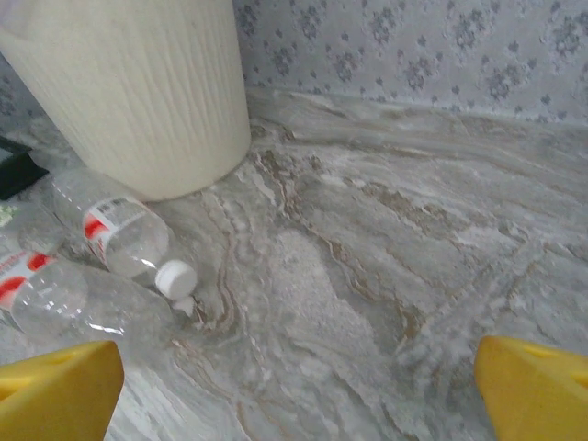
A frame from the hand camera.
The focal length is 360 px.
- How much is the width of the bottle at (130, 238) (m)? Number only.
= 0.062
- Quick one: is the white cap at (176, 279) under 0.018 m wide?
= No
